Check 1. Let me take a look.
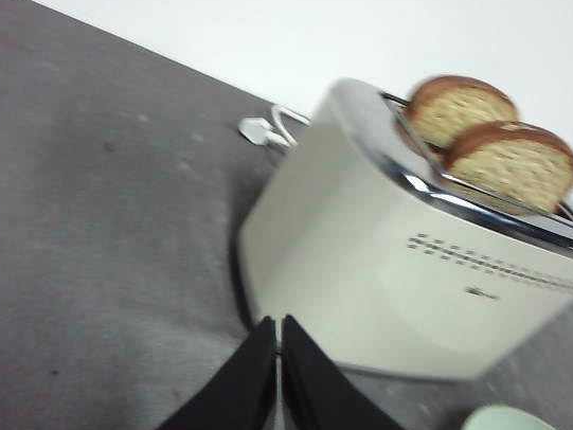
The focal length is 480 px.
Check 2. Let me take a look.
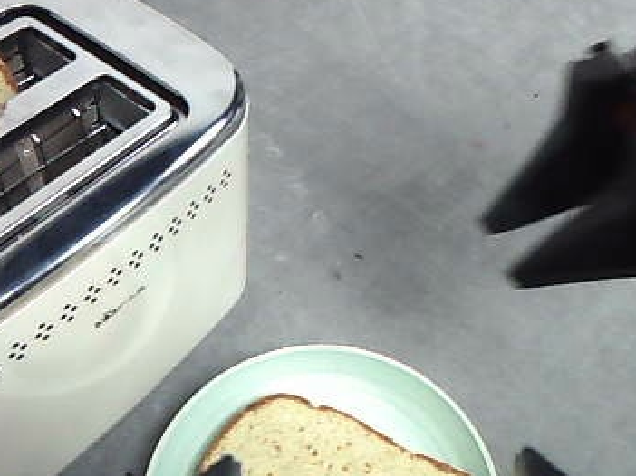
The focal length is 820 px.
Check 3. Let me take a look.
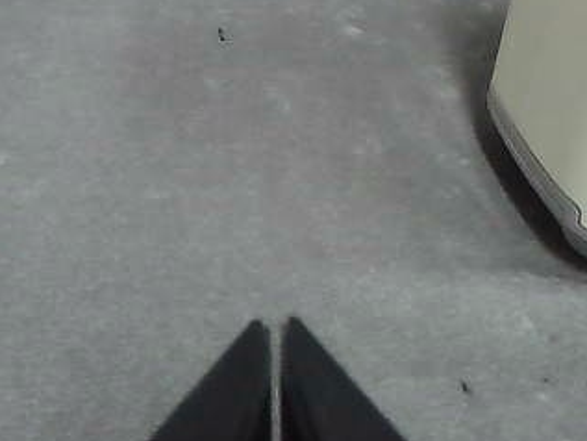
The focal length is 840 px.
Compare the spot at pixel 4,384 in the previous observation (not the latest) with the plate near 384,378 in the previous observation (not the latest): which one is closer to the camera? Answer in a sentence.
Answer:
When the spot at pixel 4,384 in the previous observation (not the latest) and the plate near 384,378 in the previous observation (not the latest) are compared by distance to the camera, the closer is the spot at pixel 4,384 in the previous observation (not the latest).
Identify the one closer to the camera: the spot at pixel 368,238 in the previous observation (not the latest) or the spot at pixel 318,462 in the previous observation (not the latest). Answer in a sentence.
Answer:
Of the spot at pixel 368,238 in the previous observation (not the latest) and the spot at pixel 318,462 in the previous observation (not the latest), the one in front from the camera's view is the spot at pixel 318,462 in the previous observation (not the latest).
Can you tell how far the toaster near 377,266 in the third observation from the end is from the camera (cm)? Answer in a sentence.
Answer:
The camera sees the toaster near 377,266 in the third observation from the end at a depth of 30.6 cm.
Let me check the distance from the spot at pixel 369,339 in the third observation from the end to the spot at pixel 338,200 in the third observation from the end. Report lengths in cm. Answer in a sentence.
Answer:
The Euclidean distance from the spot at pixel 369,339 in the third observation from the end to the spot at pixel 338,200 in the third observation from the end measures 11.7 cm.
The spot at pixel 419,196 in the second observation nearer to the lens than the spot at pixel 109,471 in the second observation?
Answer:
no
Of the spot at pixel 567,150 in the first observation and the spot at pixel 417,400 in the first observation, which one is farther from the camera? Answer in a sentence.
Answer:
Of the spot at pixel 417,400 in the first observation and the spot at pixel 567,150 in the first observation, the camera is farther from the spot at pixel 417,400 in the first observation.
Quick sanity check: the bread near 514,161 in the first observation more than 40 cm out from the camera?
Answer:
no
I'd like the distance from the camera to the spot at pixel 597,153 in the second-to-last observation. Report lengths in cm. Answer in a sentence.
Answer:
The z-distance from the camera to the spot at pixel 597,153 in the second-to-last observation is 34.7 cm.
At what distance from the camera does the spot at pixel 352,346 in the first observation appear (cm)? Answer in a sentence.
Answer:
The spot at pixel 352,346 in the first observation is at a depth of 36.0 cm.
